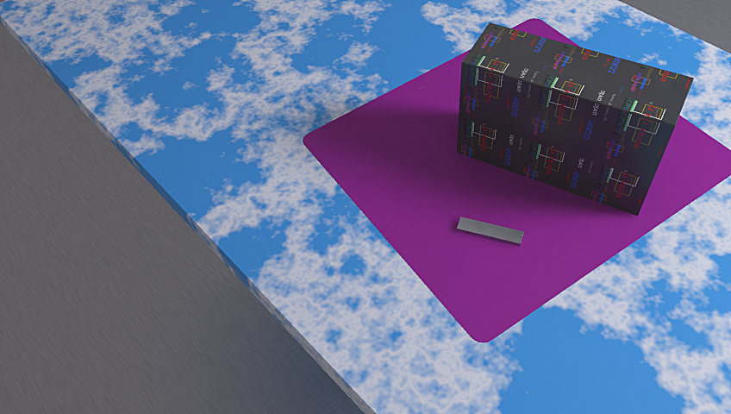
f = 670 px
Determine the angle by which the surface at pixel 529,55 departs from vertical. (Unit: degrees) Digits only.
90
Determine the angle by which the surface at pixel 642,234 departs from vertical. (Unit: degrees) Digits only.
87
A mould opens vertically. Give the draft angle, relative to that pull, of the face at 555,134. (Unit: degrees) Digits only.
0
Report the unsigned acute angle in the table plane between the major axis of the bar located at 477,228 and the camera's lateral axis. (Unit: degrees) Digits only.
20
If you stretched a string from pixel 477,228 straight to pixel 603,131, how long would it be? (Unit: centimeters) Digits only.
15.8
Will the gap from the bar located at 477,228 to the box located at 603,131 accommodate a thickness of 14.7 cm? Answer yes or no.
no
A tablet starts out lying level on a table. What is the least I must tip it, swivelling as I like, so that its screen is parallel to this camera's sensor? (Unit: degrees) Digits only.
38
